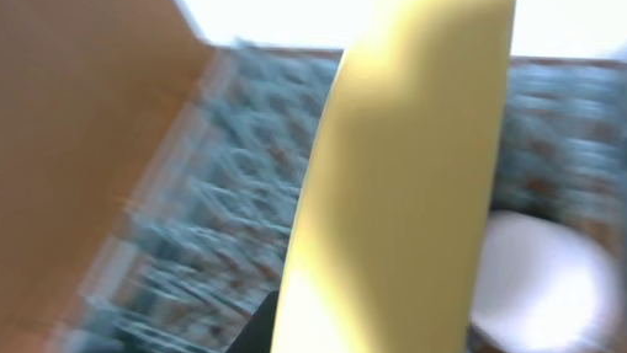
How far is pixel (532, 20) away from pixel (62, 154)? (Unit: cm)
65.0 centimeters
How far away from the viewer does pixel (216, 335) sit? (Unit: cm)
43.4 centimeters
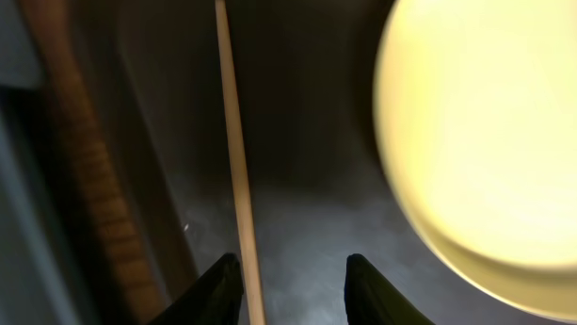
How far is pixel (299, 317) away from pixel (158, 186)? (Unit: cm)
9.0 centimeters
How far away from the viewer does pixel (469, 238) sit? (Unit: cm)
13.5 centimeters
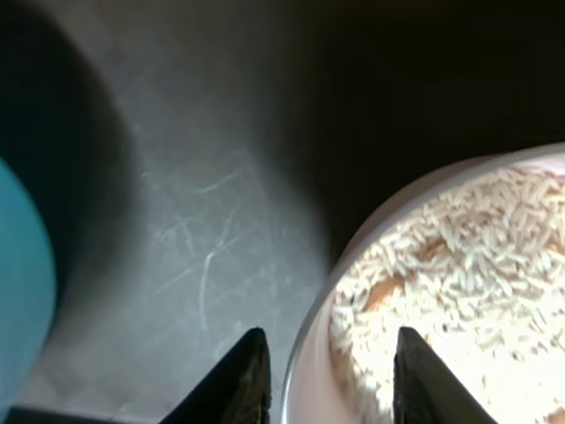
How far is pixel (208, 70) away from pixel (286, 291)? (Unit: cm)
6.6 centimeters
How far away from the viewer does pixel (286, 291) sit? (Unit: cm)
14.0 centimeters
